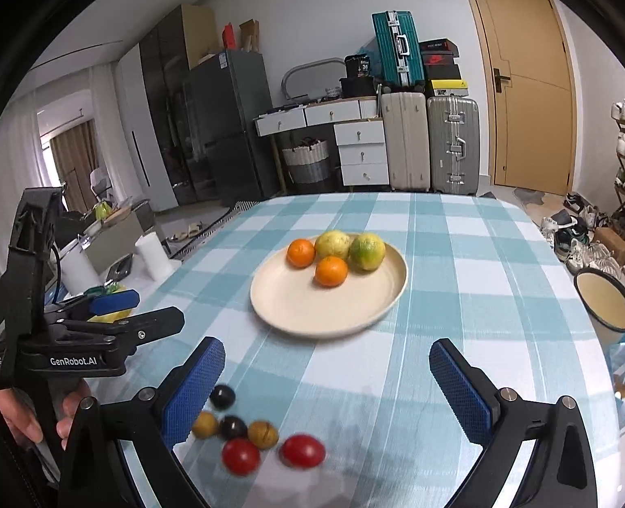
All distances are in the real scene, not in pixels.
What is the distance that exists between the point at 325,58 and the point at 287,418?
8.366 feet

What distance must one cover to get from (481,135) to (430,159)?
0.80 metres

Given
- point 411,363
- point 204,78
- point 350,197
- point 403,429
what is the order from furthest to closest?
point 204,78, point 350,197, point 411,363, point 403,429

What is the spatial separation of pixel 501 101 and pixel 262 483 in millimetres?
2808

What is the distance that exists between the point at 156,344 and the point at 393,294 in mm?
340

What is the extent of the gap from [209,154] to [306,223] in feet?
6.85

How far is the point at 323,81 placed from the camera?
1882 mm

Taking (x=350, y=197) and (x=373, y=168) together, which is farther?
(x=373, y=168)

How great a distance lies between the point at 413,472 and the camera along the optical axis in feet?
0.40

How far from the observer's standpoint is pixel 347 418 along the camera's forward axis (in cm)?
17.9

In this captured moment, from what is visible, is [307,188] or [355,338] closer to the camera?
[355,338]

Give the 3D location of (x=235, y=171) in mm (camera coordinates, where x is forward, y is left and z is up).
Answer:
(2122, 699, 753)

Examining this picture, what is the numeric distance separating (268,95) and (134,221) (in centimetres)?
177.3

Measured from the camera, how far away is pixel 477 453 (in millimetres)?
116

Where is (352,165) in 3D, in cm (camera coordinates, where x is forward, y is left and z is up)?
(196.1, -32.0, 73.7)

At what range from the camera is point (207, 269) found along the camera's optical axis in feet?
1.49

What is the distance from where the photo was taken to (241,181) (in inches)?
85.03

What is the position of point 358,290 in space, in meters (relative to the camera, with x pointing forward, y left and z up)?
(0.312, -0.059, -0.046)

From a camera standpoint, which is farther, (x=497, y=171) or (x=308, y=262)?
(x=497, y=171)

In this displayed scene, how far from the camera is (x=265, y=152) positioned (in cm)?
212.0

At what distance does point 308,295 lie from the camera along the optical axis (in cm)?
32.3

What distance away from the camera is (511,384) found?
154mm

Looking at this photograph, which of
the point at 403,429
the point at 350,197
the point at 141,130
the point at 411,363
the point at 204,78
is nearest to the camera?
the point at 403,429
